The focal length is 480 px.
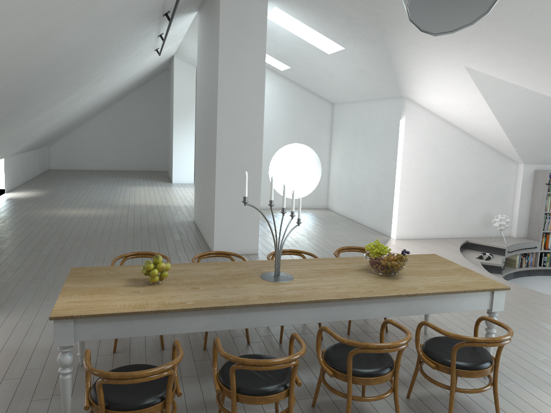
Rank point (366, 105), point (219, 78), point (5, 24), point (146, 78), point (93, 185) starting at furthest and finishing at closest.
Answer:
1. point (146, 78)
2. point (93, 185)
3. point (366, 105)
4. point (219, 78)
5. point (5, 24)

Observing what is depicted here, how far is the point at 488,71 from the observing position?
6.01 meters

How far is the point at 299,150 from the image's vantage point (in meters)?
18.9

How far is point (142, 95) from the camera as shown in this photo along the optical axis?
1903cm

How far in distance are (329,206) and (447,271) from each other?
7856 mm

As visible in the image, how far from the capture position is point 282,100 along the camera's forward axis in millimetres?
11368

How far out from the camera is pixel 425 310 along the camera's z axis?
3630 mm

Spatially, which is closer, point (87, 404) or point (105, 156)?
point (87, 404)

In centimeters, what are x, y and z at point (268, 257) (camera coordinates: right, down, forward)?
(-7, 64, 466)

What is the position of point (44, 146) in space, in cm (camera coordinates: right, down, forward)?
(-829, -166, 1714)

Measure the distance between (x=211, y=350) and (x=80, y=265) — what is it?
3100 millimetres

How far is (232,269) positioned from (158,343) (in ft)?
3.53

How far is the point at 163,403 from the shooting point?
2.63 metres

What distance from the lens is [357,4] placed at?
583 cm

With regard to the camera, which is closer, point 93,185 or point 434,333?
point 434,333

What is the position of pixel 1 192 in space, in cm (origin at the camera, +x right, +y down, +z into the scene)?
(-1020, 0, 1778)

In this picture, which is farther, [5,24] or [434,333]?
[434,333]

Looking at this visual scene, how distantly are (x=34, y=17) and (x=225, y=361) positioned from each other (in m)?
3.17

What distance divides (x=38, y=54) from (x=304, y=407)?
4.16 meters

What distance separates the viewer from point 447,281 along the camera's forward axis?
3858 millimetres

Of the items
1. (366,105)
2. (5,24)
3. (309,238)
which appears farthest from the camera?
(366,105)

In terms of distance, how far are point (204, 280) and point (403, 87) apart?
19.0 ft

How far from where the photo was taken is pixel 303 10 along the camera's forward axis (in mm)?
6801
